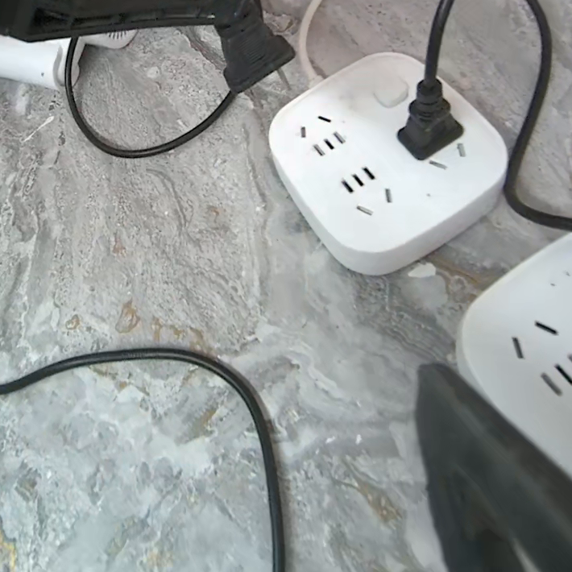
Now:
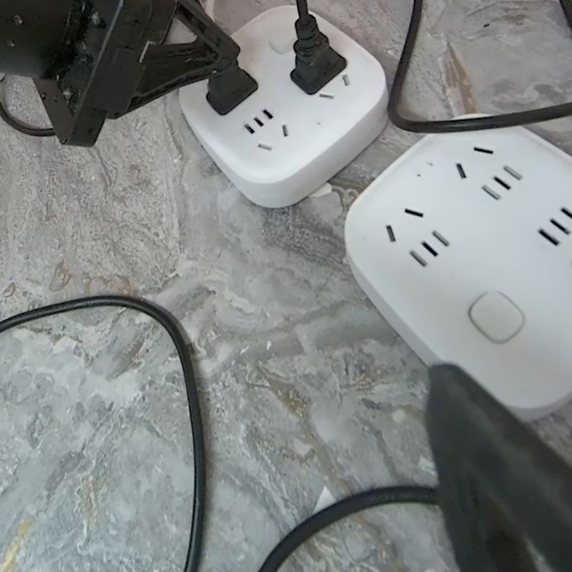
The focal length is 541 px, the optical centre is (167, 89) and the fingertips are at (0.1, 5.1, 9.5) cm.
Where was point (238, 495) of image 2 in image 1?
out of view
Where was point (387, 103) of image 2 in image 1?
[505, 182]
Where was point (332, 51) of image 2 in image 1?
[451, 118]
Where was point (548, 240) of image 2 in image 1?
out of view
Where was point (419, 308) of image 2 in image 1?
[552, 445]
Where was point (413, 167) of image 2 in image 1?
[546, 273]
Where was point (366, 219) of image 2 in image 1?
[488, 325]
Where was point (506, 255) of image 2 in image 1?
out of view
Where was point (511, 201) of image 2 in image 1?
out of view
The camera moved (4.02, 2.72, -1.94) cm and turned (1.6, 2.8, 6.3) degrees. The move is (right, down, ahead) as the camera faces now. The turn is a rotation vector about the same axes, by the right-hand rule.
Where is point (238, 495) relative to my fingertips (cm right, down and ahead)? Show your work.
In image 1: out of view, so can't triangulate
Depth: about 22.8 cm
Right of the camera: about 3.0 cm
Down from the camera: about 16.0 cm
From the fingertips = (right, down, depth) - fingertips = (3.0, 16.0, 22.8) - (0.1, 5.1, 9.5) = (2.9, 10.9, 13.3) cm
Would the fingertips close on that exact spot? no
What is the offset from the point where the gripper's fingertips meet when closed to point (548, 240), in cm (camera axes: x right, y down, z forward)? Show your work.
In image 1: out of view, so can't triangulate
Depth: about 21.4 cm
Right of the camera: about 15.1 cm
Down from the camera: about 5.6 cm
From the fingertips = (right, down, depth) - fingertips = (15.1, 5.6, 21.4) - (0.1, 5.1, 9.5) = (15.0, 0.5, 11.9) cm
Would the fingertips close on that exact spot? no
